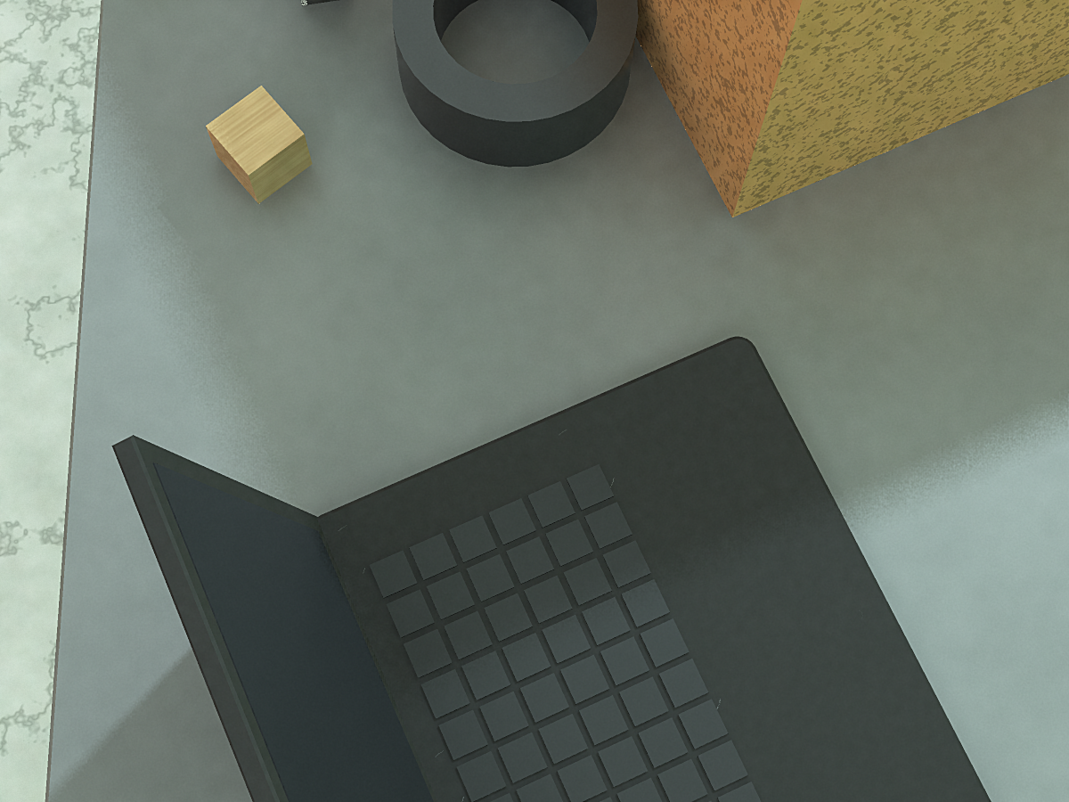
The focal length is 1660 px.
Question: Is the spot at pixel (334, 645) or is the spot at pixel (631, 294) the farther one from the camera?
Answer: the spot at pixel (631, 294)

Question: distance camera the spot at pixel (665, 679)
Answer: 71.3 centimeters

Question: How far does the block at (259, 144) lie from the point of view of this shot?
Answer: 76.3 centimeters

